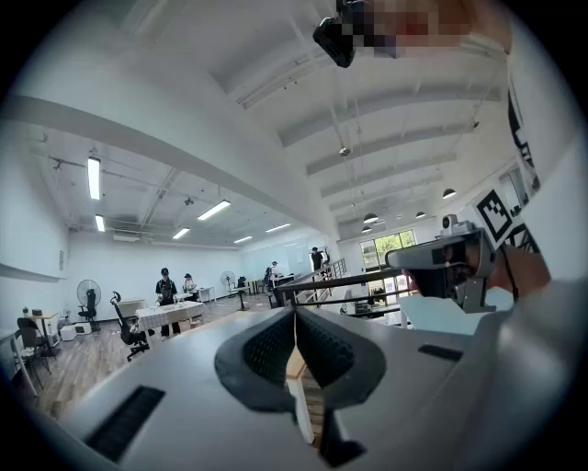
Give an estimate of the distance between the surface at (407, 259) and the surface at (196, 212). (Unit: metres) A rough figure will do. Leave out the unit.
6.1
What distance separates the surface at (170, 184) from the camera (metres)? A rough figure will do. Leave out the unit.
2.6
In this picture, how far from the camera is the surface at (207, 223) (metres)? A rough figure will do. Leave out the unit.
5.8
